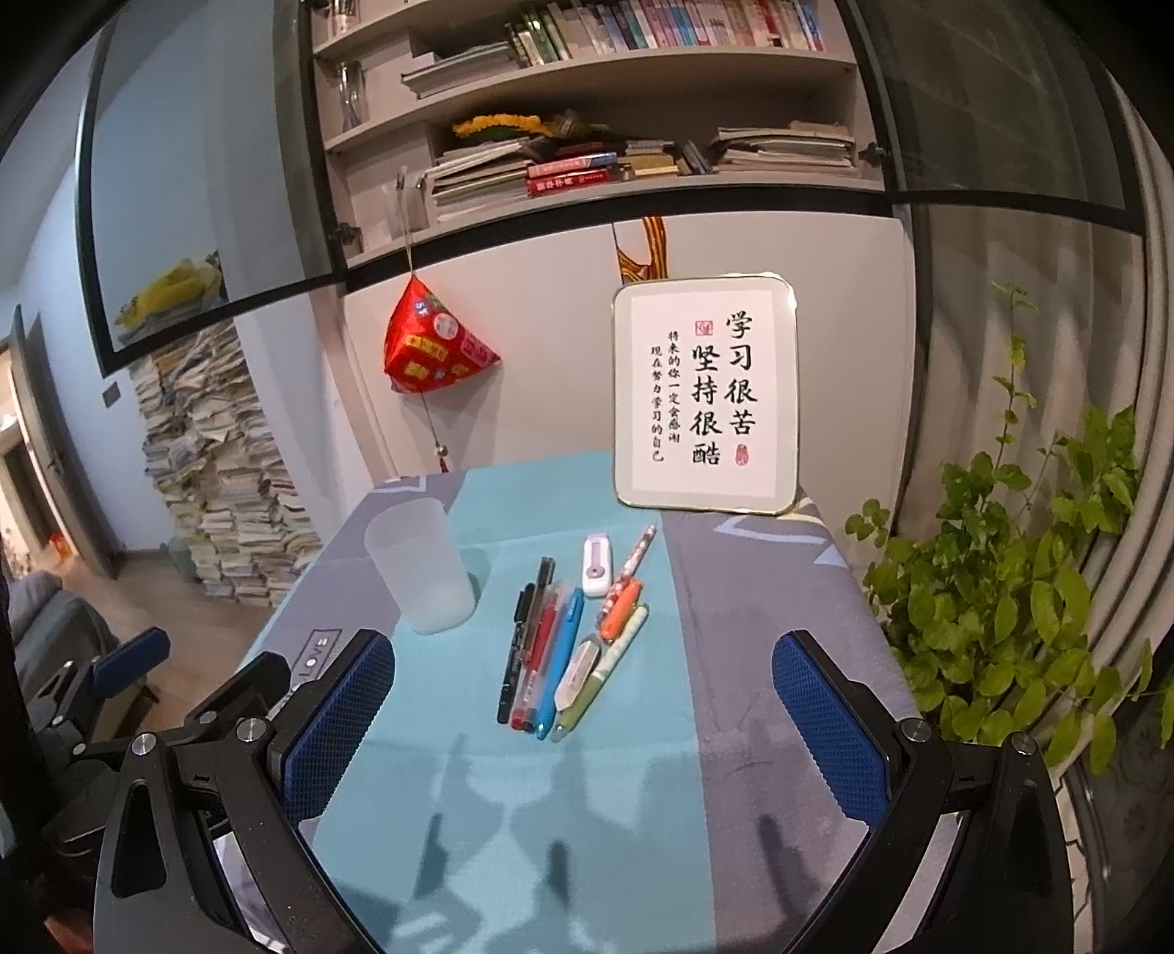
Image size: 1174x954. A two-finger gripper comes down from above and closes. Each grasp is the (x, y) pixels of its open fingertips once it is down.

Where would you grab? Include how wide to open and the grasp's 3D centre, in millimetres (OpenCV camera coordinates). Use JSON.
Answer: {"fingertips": [[369, 572], [462, 529]], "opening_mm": 90, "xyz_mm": [-142, 42, 363]}

